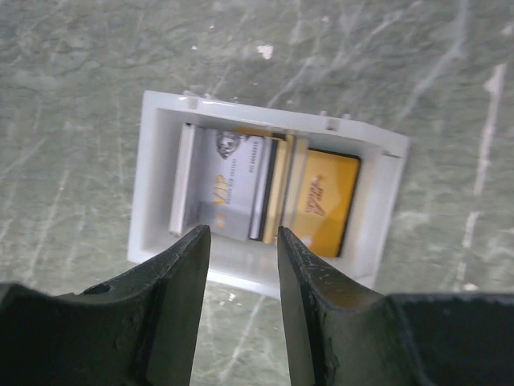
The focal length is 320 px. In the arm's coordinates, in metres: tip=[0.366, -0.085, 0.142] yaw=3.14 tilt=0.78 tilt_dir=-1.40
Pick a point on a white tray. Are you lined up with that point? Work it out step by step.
White tray: at (243, 264)
Where the gripper would land if lowered vertically: (283, 203)
Gap right in the picture ≈ -0.022 m
Gap up in the picture ≈ -0.037 m
Picture right, in the arm's axes = (cos(yaw), sin(yaw)) = (cos(3.14), sin(3.14)) = (-1.000, 0.002)
Picture up, in the arm's axes = (-sin(yaw), cos(yaw)) = (-0.002, -1.000)
Move = gap right × picture right + gap up × picture up = -0.022 × (-1.000, 0.002) + (-0.037) × (-0.002, -1.000) = (0.022, 0.037) m
Goal = tip + move = (0.366, -0.085) + (0.022, 0.037) = (0.388, -0.048) m
Distance to move = √(0.022² + 0.037²) = 0.043 m
Lined up (within 0.02 m)? 0.043 ≥ 0.02, so no
